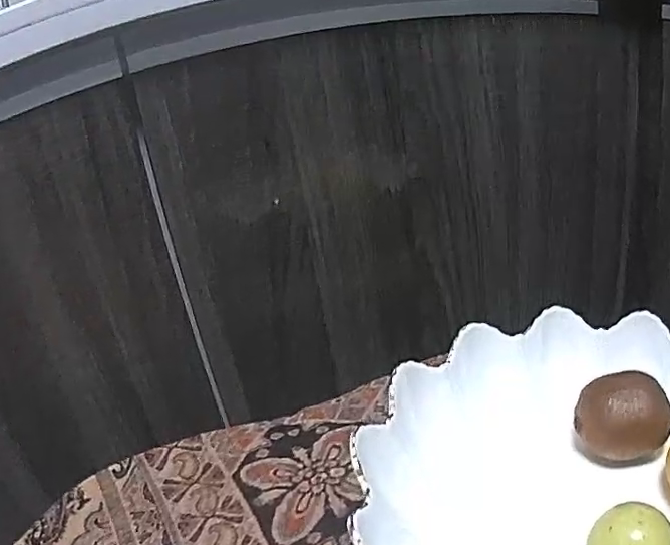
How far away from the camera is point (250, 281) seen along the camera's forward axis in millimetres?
497

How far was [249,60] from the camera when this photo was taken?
16.92 inches

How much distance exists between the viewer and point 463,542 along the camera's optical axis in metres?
0.306

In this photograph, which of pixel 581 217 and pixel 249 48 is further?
pixel 581 217

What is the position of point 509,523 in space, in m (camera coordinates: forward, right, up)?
(0.317, 0.098, -0.139)

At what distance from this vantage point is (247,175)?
462mm

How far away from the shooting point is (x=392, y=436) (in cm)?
33.3

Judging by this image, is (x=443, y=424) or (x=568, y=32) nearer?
(x=443, y=424)

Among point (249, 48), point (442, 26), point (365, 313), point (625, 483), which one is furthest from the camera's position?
point (365, 313)

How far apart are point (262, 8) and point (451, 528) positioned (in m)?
0.368

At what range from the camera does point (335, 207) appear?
49.6 centimetres

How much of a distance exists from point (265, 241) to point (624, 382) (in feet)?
0.938

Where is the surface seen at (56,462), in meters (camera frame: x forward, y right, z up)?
(0.491, -0.251, -0.152)

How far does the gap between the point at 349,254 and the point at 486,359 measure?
0.170 meters

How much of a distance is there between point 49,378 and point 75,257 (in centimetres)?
10.5

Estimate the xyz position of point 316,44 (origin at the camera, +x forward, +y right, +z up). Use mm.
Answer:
(441, -17, 172)

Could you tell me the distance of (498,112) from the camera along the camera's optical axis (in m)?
0.507

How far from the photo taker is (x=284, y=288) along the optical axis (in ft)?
1.667

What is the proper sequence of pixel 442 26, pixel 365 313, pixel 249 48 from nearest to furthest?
pixel 249 48, pixel 442 26, pixel 365 313

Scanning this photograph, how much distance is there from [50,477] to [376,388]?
304mm

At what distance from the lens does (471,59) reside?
48.1cm

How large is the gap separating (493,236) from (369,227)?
0.401 ft

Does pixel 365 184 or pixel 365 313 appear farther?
pixel 365 313
